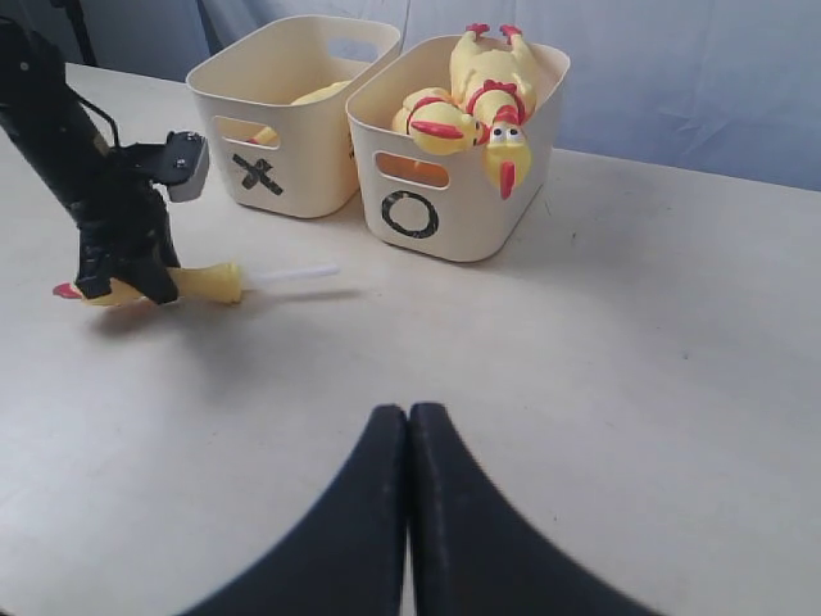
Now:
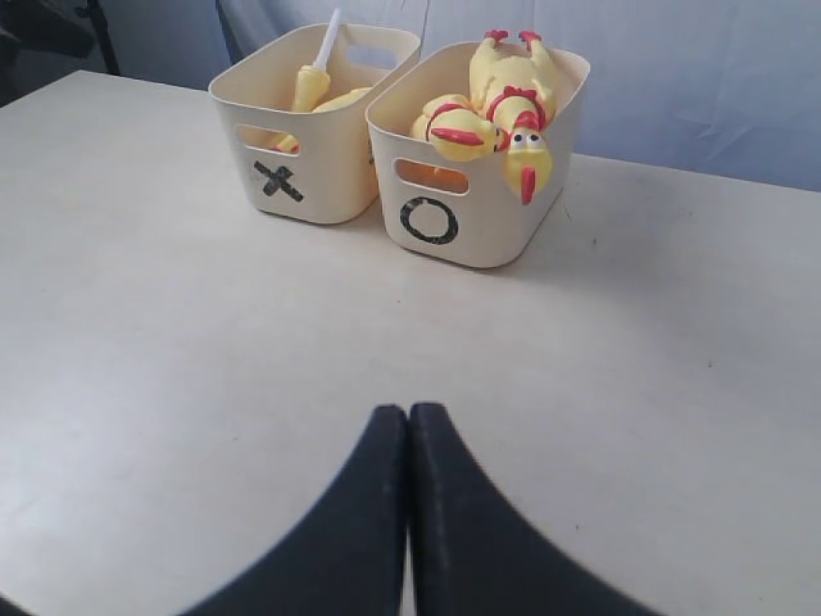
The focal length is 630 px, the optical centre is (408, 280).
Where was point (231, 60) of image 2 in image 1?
[210, 51]
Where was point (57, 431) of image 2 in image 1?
[31, 428]
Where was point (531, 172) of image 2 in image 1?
[510, 166]
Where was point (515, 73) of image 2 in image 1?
[495, 67]
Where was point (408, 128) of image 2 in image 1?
[389, 122]
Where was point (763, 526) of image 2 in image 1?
[738, 517]
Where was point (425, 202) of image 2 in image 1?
[405, 195]
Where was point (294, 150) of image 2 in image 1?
[273, 143]
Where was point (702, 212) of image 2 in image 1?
[680, 206]
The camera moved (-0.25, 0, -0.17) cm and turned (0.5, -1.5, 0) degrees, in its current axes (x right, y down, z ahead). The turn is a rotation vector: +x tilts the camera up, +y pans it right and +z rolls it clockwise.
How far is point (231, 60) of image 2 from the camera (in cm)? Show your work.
Same point in image 1: (210, 51)
Lens distortion: small
With the camera's turn undone = (210, 51) rotated by (-0.5, 1.5, 0) degrees = (229, 59)
Shift in x = 229 − 231 = -2 px, too small to triangulate
Estimated depth ≈ 133.2 cm
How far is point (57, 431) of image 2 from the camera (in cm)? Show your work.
Same point in image 1: (31, 428)
Lens distortion: small
With the camera's turn undone = (31, 428) rotated by (-0.5, 1.5, 0) degrees = (52, 432)
Shift in x = 52 − 57 = -5 px, too small to triangulate
Estimated depth ≈ 52.8 cm
